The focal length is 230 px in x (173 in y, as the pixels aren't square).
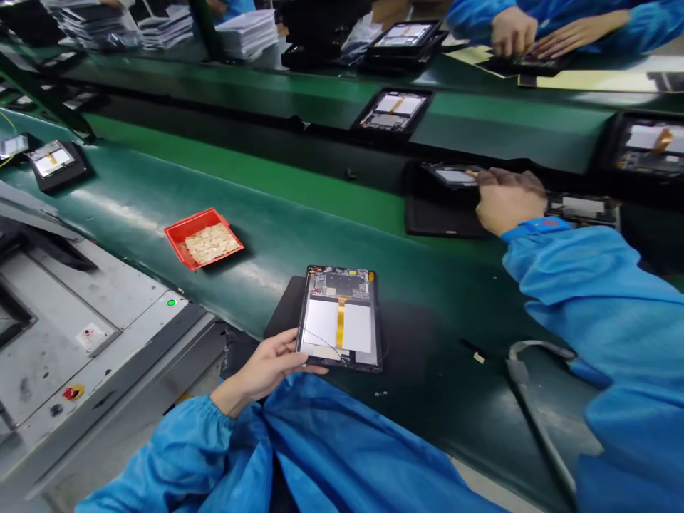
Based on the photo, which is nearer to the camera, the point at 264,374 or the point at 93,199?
the point at 264,374

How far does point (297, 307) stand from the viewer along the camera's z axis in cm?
37.8

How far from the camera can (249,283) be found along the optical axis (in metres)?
0.42

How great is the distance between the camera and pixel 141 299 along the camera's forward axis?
1.391 feet

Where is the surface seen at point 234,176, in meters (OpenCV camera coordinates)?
(-0.272, -0.275, 0.532)

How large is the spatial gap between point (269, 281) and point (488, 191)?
401mm

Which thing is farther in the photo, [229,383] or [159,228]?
[159,228]

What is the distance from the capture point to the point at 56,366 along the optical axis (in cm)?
34.3

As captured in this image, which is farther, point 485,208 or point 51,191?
point 51,191

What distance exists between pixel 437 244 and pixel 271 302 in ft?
1.14

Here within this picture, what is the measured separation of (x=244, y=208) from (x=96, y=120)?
2.790 ft

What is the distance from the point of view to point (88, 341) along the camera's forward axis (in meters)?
0.36

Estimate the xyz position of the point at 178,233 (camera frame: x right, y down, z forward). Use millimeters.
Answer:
(-363, -69, 432)

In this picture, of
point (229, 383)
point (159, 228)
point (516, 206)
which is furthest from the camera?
point (159, 228)

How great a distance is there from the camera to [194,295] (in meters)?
0.41

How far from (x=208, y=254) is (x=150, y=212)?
0.26 metres

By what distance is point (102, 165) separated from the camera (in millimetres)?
531

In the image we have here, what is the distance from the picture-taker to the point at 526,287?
36.2 centimetres

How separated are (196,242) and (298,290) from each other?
0.889 ft

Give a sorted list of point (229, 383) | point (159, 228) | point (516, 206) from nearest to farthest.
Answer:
point (229, 383) < point (516, 206) < point (159, 228)

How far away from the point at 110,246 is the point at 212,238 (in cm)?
27.8

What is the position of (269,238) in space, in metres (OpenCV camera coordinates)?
(-0.155, -0.053, 0.465)

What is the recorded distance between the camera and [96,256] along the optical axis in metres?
0.46
